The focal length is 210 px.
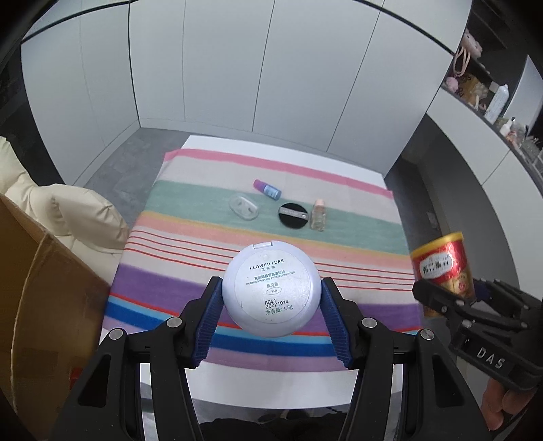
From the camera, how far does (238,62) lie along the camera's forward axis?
810mm

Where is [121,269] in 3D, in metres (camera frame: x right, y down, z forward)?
(-0.240, 0.065, 0.270)

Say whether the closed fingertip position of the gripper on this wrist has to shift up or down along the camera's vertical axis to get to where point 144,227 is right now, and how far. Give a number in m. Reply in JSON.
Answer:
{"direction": "up", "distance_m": 0.038}

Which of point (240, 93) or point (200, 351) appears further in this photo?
point (240, 93)

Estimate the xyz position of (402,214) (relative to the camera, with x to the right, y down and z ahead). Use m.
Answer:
(0.846, -0.095, 1.133)

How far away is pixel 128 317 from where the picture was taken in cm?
23.4

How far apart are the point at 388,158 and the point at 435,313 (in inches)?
49.04

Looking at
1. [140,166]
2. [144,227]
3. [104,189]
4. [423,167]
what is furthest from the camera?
[423,167]

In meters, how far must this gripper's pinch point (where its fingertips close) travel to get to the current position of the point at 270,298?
0.027

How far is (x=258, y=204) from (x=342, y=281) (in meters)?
0.206

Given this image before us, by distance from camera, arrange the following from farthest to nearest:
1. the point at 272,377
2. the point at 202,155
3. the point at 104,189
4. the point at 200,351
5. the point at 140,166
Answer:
the point at 140,166, the point at 104,189, the point at 202,155, the point at 272,377, the point at 200,351

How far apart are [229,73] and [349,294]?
114.6 centimetres

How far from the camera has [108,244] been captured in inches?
12.27

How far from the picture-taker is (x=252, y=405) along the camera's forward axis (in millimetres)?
205

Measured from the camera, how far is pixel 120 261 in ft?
0.909

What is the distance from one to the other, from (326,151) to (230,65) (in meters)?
0.760

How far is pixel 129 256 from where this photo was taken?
285 mm

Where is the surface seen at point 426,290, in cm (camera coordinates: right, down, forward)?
(12.2, 4.7, 12.4)

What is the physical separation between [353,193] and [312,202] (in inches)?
4.61

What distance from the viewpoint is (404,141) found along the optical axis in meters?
0.955

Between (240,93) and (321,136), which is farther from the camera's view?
(321,136)

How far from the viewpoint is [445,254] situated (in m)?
0.117

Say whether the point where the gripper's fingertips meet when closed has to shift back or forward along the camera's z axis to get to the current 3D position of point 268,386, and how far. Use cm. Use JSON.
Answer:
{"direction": "forward", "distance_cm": 9.3}

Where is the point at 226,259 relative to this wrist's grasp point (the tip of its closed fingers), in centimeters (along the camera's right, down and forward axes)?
(-6.6, 1.2, 18.7)

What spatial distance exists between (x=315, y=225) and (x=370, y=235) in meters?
0.129

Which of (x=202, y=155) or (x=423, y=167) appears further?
(x=423, y=167)

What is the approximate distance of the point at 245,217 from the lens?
35.9cm
